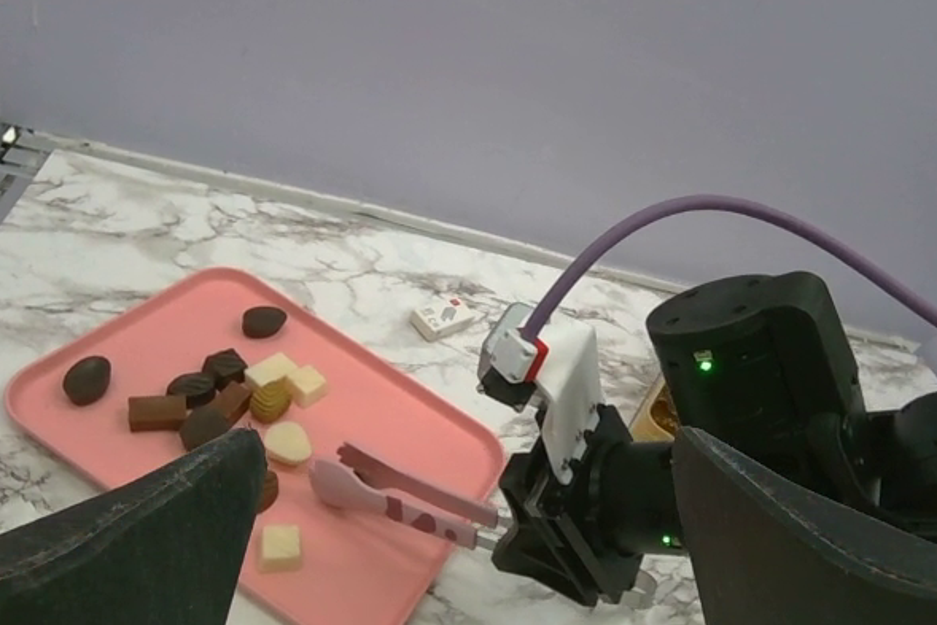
Horizontal move in the image needed to bring the chocolate at column 88, row 376 to the pink tray at column 355, row 590: right.
Vertical direction in the photo, the pink tray at column 355, row 590 to the chocolate at column 88, row 376: up.
